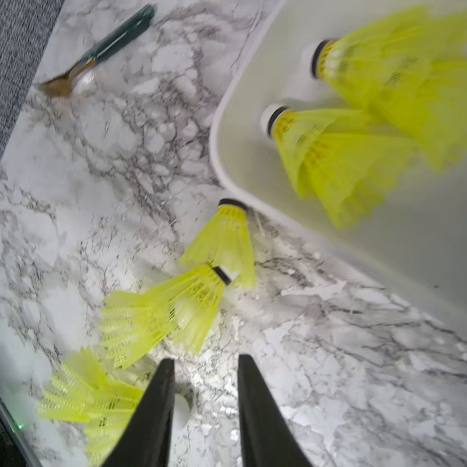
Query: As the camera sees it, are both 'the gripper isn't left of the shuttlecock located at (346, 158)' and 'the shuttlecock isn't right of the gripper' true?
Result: no
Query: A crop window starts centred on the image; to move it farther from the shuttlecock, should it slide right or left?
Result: left
